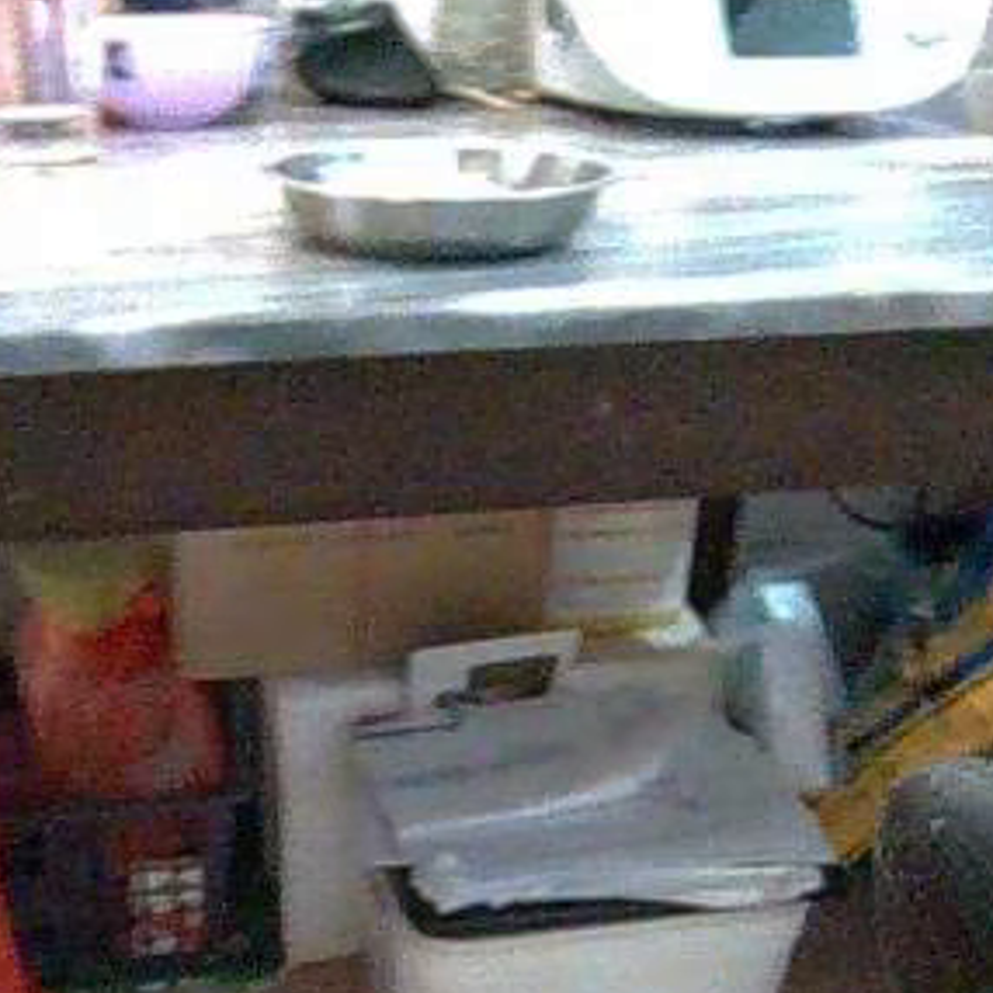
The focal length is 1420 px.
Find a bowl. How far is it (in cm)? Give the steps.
Position in the image: (425, 203)
Edge pixels: (286, 199), (595, 199)
Size in pixels = 595 − 286 = 309 px
Physical size ≈ 12.9 cm
Distance = focal length × physical size / size in pixels = 1420 × 12.9 / 309 = 59.3 cm
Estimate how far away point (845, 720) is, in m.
1.170
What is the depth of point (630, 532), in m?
1.160
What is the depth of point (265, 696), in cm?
113.6
